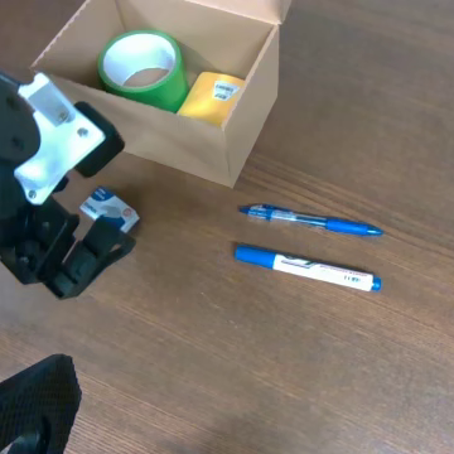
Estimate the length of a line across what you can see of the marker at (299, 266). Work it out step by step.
Physical size ~ 13.9 cm
Opposite edges: (236, 252), (381, 285)
Size in pixels = sqrt((381 - 236)**2 + (285 - 252)**2) = 149 px
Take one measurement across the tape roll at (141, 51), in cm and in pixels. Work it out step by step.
Physical size ~ 9.4 cm
Opposite edges: (102, 52), (185, 77)
Size in pixels = sqrt((185 - 102)**2 + (77 - 52)**2) = 87 px
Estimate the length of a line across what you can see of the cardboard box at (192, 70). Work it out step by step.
Physical size ~ 21.7 cm
Opposite edges: (64, 26), (275, 99)
Size in pixels = sqrt((275 - 64)**2 + (99 - 26)**2) = 223 px
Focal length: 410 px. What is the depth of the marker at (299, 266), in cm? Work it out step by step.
Depth = focal length * physical size / size in pixels = 410 * 13.9 / 149 = 38.2 cm
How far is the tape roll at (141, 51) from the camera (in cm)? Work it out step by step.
Depth = focal length * physical size / size in pixels = 410 * 9.4 / 87 = 44.3 cm
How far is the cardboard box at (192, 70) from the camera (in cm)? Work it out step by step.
Depth = focal length * physical size / size in pixels = 410 * 21.7 / 223 = 39.9 cm
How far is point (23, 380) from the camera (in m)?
0.08
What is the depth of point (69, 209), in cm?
42.0
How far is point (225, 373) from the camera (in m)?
0.36
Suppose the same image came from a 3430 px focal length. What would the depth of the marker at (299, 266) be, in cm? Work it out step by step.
Depth = focal length * physical size / size in pixels = 3430 * 13.9 / 149 = 320.0 cm
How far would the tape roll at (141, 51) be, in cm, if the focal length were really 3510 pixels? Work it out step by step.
Depth = focal length * physical size / size in pixels = 3510 * 9.4 / 87 = 379.2 cm
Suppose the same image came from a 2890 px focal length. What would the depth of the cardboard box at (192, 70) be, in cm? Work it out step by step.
Depth = focal length * physical size / size in pixels = 2890 * 21.7 / 223 = 281.2 cm
